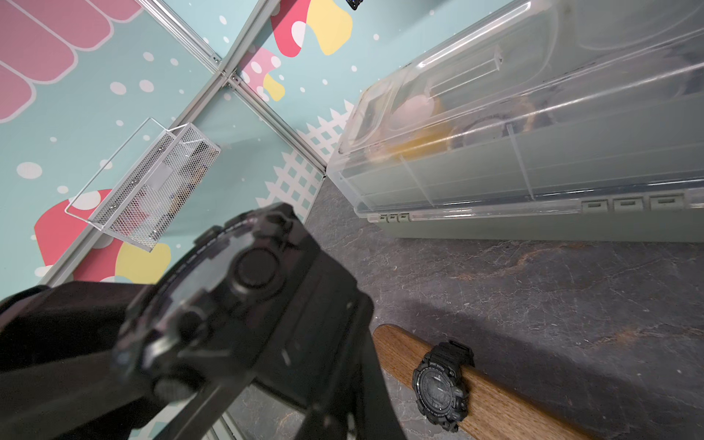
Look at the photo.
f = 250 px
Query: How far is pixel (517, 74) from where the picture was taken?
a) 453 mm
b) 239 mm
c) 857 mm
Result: b)
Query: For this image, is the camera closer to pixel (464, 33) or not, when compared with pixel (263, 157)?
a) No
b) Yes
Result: b)
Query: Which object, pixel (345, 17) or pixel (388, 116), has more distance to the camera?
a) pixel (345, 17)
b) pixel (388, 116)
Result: a)
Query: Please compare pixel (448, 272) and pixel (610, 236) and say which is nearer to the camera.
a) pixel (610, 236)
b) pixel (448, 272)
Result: a)
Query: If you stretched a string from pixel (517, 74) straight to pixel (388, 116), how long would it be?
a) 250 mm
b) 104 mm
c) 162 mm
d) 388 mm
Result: c)
